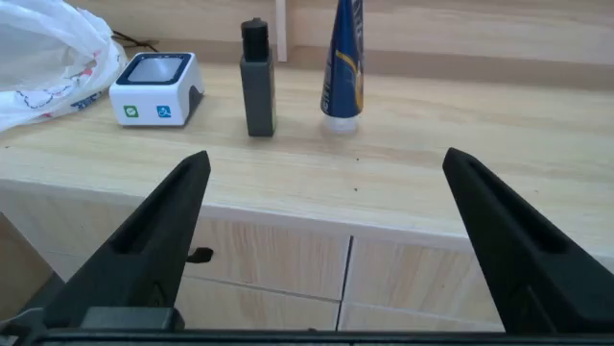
A gripper closing on the black round cap near (254, 28) needs an opening of about 0.027m.
The actual length of the bottle near (256, 59) is close to 0.141m.
In reality, the bottle near (256, 59) is 0.037m wide.
